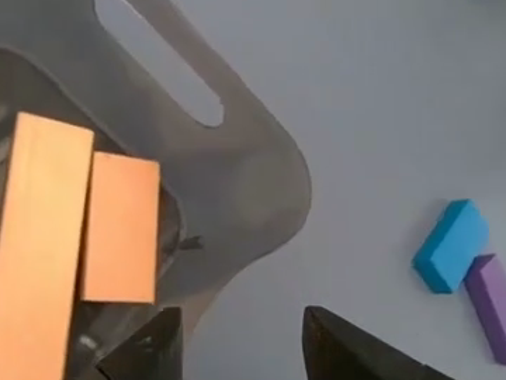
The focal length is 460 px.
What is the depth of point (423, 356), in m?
0.284
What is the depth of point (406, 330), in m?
0.279
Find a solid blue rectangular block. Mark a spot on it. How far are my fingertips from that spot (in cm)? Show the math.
Where the fingertips would meet: pixel (242, 333), depth: about 11.0 cm
Solid blue rectangular block: pixel (454, 244), depth: about 28.5 cm
Forward = object depth - fingertip depth = 28.5 - 11.0 = 17.5 cm
Right of the fingertips: about 15.0 cm
Down from the fingertips: about -2.5 cm
Total distance = sqrt(forward^2 + right^2 + down^2) = sqrt(17.5^2 + 15.0^2 + (-2.5)^2) = 23.2 cm
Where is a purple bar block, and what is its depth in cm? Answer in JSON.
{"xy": [488, 286], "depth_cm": 29.6}
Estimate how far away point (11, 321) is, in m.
0.159
